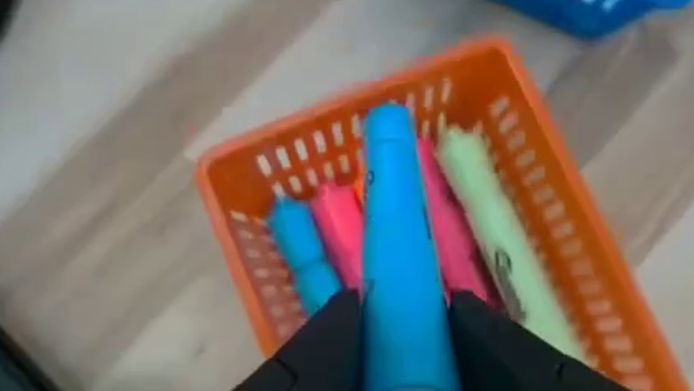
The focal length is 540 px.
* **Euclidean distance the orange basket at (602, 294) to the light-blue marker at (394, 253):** 4.1 inches
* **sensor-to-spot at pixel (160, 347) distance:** 8.6 inches
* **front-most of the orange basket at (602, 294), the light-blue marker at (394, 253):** the light-blue marker
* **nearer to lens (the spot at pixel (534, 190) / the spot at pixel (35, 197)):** the spot at pixel (534, 190)
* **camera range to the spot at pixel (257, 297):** 6.7 inches
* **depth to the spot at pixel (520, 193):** 7.8 inches
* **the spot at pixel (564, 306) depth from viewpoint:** 7.7 inches
